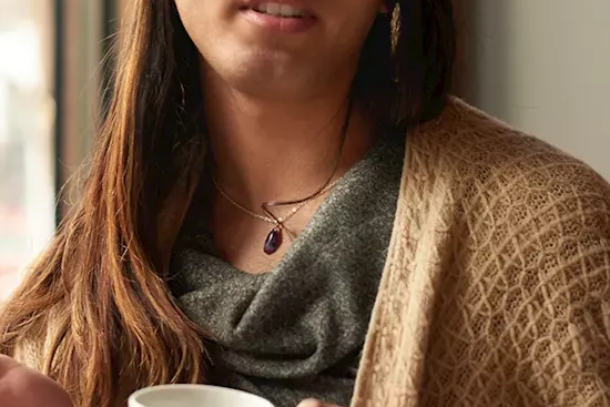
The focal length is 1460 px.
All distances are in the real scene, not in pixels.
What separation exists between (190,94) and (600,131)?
134 cm

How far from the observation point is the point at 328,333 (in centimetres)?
124

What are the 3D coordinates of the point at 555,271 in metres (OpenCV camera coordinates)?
(0.21, 0.06, 1.22)

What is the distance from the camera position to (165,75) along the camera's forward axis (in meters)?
1.38

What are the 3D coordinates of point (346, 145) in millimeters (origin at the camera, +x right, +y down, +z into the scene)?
(39, -54, 1363)

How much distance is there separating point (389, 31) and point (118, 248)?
0.32 metres

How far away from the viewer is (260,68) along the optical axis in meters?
1.23

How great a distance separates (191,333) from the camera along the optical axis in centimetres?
128

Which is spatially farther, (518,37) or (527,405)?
(518,37)

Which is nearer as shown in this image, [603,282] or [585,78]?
[603,282]

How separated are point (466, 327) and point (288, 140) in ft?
0.84

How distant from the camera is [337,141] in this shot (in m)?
1.36

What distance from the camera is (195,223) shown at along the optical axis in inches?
54.6

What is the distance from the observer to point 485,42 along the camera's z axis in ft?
8.87

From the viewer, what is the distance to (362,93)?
53.4 inches

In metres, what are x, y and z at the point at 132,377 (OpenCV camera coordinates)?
(-0.15, 0.15, 1.29)

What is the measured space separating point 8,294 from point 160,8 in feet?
1.06

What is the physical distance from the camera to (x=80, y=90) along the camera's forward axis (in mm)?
3051

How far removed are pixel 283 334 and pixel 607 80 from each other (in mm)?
1463

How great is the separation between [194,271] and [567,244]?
34cm

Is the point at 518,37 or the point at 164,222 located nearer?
the point at 164,222
